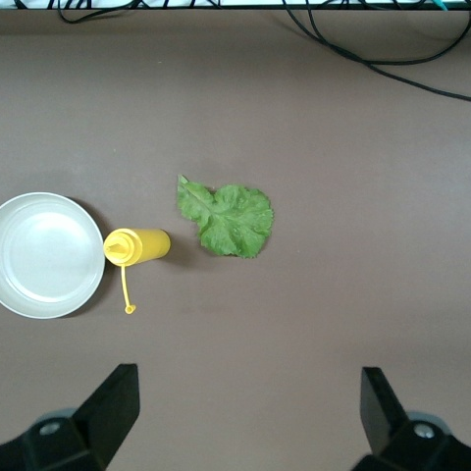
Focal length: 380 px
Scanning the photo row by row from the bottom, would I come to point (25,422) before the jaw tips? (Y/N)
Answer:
Y
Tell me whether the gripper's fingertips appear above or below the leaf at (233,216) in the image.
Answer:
Below
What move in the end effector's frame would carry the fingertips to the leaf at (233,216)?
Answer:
Left: 2.2 inches; up: 1.6 inches; forward: 17.5 inches
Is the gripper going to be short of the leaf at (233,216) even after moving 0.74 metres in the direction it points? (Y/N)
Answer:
N
